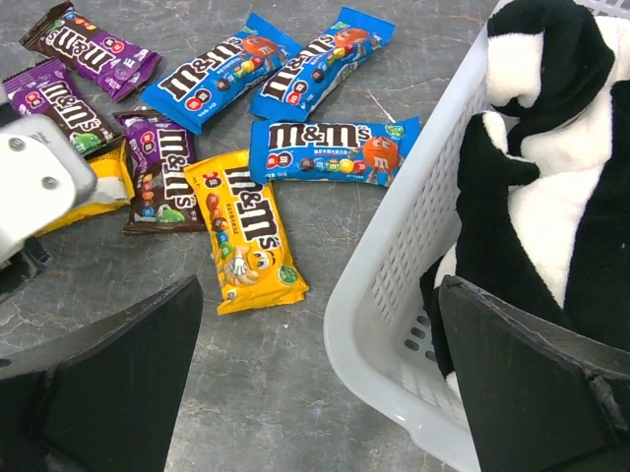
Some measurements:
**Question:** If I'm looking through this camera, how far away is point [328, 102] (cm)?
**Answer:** 37.2 centimetres

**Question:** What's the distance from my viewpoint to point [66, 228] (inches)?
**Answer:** 13.6 inches

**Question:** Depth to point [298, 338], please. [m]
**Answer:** 0.302 metres

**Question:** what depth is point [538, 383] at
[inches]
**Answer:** 3.2 inches

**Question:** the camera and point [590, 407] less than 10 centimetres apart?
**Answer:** yes

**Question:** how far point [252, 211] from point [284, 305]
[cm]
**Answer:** 7.3 centimetres

